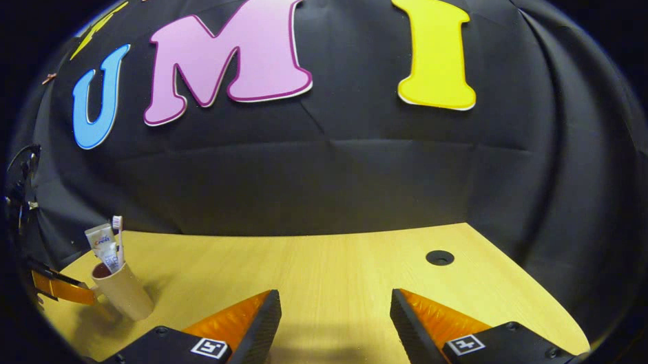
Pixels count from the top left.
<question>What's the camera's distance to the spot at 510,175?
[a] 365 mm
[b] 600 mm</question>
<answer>a</answer>
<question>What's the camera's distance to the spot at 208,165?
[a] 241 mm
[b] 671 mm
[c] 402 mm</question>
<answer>c</answer>
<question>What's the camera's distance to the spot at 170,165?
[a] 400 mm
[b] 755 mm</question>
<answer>a</answer>
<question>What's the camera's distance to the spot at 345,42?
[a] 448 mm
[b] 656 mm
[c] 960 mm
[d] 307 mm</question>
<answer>d</answer>
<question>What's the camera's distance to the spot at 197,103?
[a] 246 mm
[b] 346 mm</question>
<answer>b</answer>
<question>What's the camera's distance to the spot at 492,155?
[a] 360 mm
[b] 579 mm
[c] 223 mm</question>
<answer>a</answer>
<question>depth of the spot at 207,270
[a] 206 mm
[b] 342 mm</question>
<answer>b</answer>
